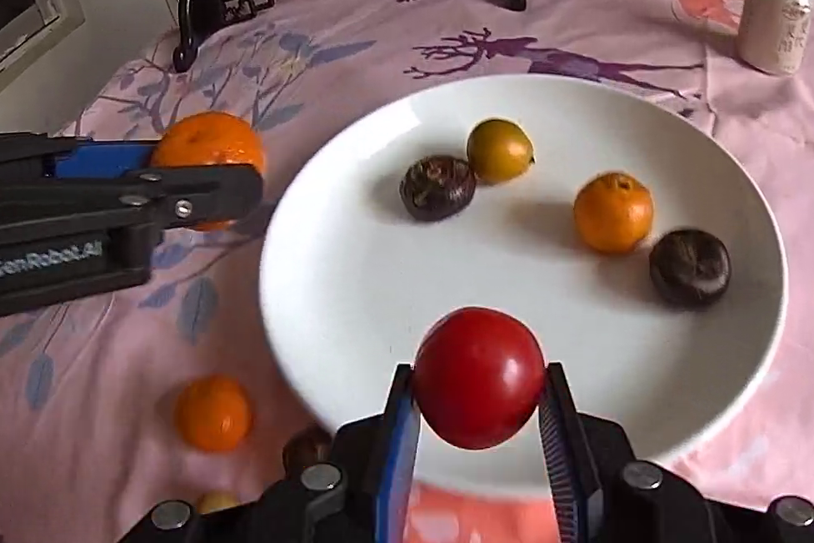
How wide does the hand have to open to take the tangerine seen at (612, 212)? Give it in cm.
Roughly 4.0 cm.
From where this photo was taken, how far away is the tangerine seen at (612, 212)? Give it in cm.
The depth is 23.6 cm.
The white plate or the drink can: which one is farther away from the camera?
That would be the drink can.
